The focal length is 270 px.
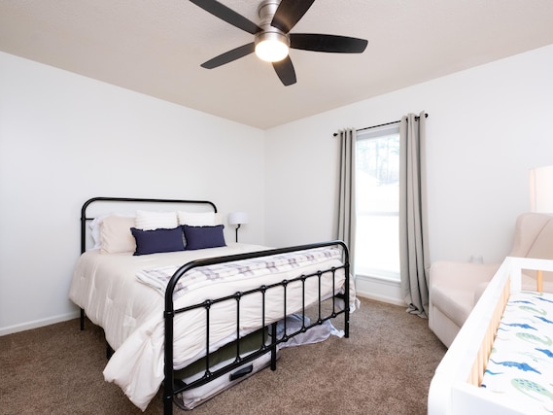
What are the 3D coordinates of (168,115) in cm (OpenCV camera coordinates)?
(-137, -117, 343)

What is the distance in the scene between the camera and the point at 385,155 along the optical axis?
3244 millimetres

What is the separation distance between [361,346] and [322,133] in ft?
8.84

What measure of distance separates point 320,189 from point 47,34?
3.13 m

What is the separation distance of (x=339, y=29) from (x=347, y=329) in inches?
93.9

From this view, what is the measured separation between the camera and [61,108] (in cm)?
265

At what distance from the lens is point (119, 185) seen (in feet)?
9.88

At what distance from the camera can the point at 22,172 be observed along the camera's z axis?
2.46 metres

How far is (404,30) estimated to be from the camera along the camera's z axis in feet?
6.77

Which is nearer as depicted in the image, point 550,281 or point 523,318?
point 523,318

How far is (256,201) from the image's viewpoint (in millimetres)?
4459

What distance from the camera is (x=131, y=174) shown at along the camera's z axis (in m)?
3.11

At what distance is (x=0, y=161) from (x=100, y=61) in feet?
4.05

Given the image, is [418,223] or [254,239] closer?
[418,223]

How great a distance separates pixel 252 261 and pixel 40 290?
2.20 meters

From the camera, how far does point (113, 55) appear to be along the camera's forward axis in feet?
7.91

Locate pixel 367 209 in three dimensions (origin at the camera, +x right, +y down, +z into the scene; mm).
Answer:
(1141, 24, 3403)

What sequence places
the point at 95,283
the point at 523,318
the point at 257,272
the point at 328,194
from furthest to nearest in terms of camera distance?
the point at 328,194 > the point at 95,283 > the point at 257,272 > the point at 523,318

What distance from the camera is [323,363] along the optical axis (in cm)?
189

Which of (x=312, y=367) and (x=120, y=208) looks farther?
(x=120, y=208)

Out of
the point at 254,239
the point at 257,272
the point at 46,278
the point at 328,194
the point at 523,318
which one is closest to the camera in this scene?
the point at 523,318

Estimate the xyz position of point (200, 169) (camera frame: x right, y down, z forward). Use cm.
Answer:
(-105, -53, 376)

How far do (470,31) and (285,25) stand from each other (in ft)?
4.97
